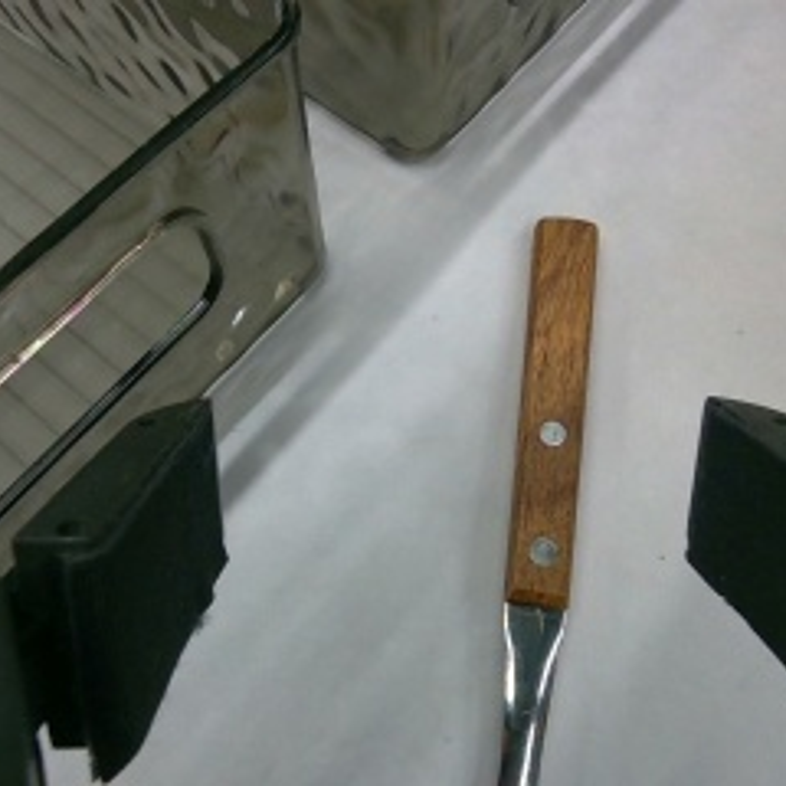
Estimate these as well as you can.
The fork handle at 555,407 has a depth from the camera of 16.3cm.
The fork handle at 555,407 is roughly 1.3cm across.
